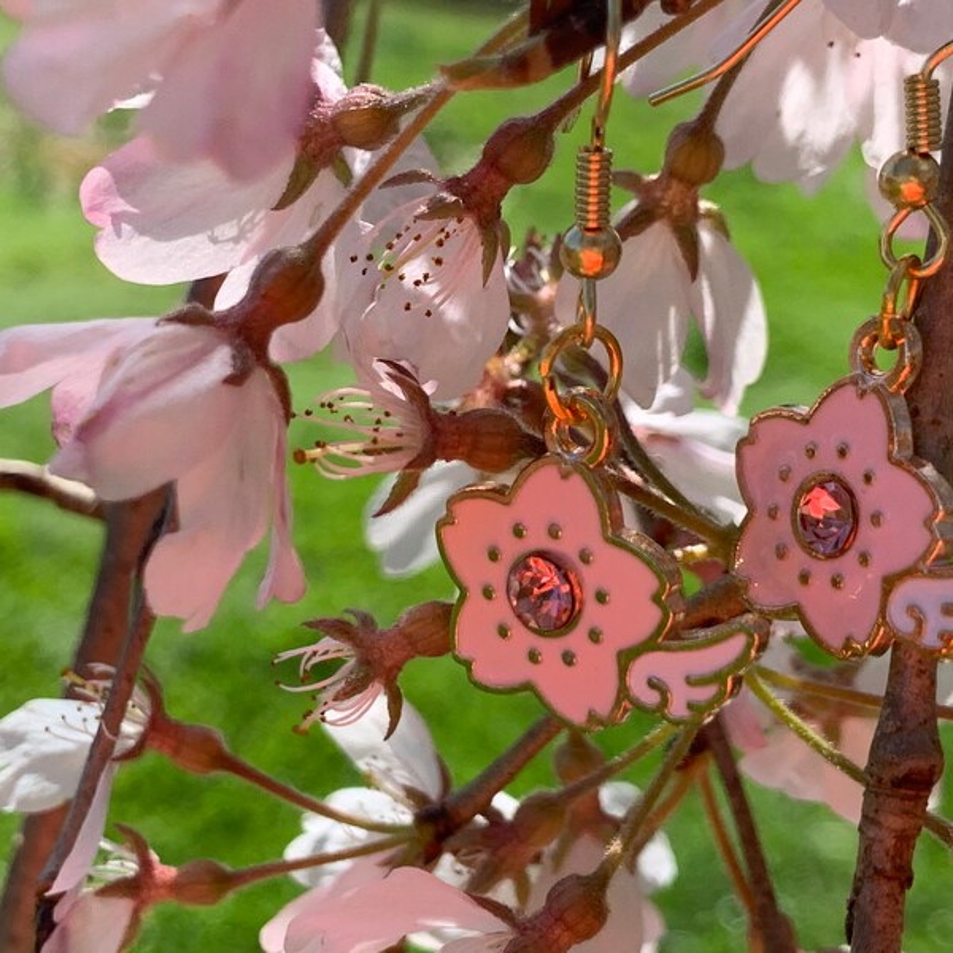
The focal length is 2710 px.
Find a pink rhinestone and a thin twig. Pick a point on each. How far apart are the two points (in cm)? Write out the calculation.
Pink rhinestone: pixel (544, 593), depth ≈ 20.1 cm
Thin twig: pixel (750, 848), depth ≈ 23.4 cm
Gap across the image ≈ 3.0 cm
Depth gap = 23.4 - 20.1 = 3.3 cm
Distance = sqrt(gap across the image^2 + depth gap^2) = sqrt(3.0^2 + 3.3^2) = 4.5 cm
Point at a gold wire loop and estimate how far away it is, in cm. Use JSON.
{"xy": [578, 342], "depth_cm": 20.5}
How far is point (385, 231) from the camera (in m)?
0.214
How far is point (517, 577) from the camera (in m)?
0.202
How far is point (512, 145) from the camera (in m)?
0.202
